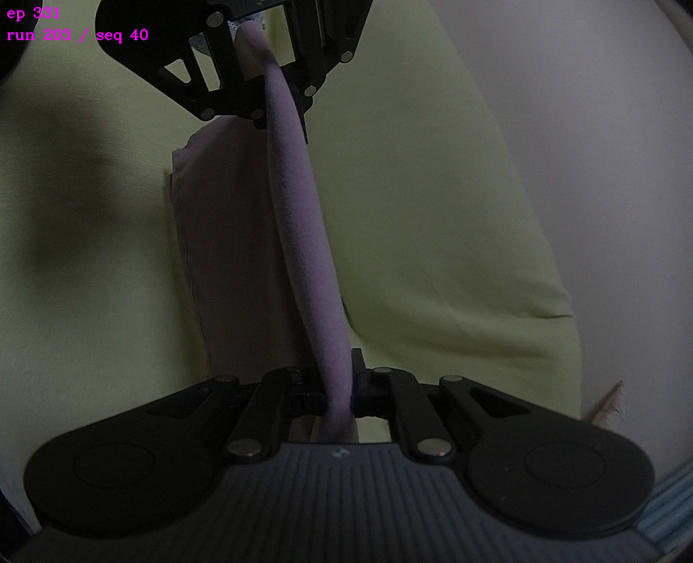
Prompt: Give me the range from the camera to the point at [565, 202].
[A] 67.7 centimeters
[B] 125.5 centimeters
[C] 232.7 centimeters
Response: [A]

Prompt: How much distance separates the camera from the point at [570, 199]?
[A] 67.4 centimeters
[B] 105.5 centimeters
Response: [A]

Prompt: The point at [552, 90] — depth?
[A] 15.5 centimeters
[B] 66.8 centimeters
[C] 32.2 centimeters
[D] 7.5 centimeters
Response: [B]

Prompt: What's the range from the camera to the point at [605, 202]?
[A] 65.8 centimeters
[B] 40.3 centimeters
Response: [A]

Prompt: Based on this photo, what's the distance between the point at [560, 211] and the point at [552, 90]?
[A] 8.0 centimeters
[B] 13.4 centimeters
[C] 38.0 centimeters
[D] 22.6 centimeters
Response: [C]

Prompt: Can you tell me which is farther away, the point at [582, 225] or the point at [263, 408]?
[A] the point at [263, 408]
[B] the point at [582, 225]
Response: [B]

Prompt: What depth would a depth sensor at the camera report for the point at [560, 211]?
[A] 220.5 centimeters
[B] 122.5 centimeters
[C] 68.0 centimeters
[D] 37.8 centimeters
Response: [C]

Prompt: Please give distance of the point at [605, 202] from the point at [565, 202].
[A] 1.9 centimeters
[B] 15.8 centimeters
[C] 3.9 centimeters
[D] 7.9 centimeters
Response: [B]

